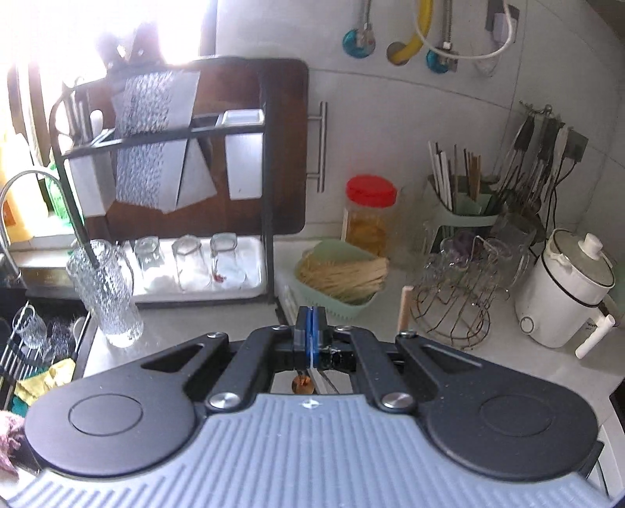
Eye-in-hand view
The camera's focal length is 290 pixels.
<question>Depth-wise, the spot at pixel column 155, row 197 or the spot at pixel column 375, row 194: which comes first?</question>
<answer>The spot at pixel column 155, row 197 is nearer.</answer>
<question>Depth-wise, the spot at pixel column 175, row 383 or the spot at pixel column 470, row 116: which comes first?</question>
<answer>The spot at pixel column 175, row 383 is nearer.</answer>
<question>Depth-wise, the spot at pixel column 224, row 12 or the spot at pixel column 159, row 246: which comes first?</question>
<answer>The spot at pixel column 224, row 12 is nearer.</answer>
